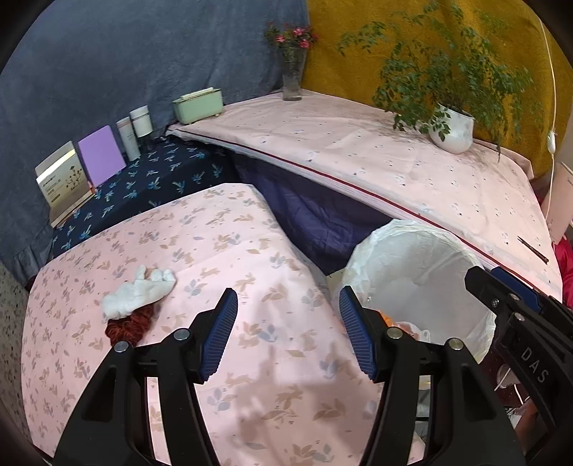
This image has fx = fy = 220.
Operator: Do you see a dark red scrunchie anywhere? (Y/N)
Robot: Y
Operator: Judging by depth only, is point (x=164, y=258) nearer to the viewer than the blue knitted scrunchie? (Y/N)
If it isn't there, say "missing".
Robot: missing
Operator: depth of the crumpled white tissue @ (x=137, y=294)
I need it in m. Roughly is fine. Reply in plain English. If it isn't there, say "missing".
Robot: Close to 0.22 meters.
